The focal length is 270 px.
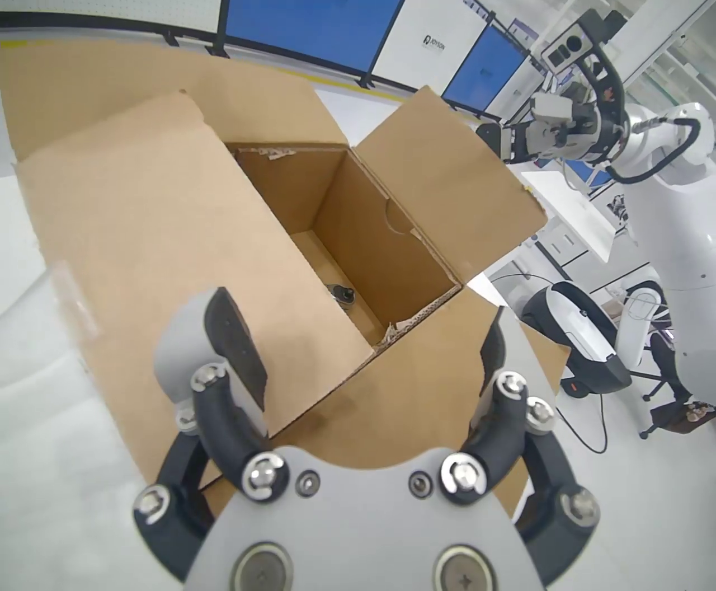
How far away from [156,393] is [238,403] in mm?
74

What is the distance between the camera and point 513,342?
0.324 feet

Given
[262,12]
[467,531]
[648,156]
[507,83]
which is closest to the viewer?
[467,531]

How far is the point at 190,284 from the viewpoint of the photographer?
0.468 ft

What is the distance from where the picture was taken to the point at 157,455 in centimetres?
11.3

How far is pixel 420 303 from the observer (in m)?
0.347

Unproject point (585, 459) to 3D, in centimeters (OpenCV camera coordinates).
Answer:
(127.5, 95.4, 145.1)

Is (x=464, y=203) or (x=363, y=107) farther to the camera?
(x=363, y=107)

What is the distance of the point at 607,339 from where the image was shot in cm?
149.7

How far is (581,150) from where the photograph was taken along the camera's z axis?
29.1 centimetres

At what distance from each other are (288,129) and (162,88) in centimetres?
11.5

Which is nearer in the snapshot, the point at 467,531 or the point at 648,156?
the point at 467,531

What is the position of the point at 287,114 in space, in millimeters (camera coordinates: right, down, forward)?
(-89, -205, 295)

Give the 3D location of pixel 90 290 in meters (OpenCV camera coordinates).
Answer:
(-0.140, -0.003, 0.128)

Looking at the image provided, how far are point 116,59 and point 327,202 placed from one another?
257mm

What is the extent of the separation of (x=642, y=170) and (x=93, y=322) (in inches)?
21.13

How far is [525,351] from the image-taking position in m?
0.095

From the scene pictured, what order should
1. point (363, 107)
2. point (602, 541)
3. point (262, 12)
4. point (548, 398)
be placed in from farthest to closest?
point (363, 107), point (262, 12), point (602, 541), point (548, 398)

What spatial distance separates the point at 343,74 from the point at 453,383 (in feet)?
10.095

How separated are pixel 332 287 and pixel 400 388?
237mm

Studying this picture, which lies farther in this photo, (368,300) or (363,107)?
(363,107)

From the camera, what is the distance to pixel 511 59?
130.61 inches

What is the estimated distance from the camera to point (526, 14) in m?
3.690
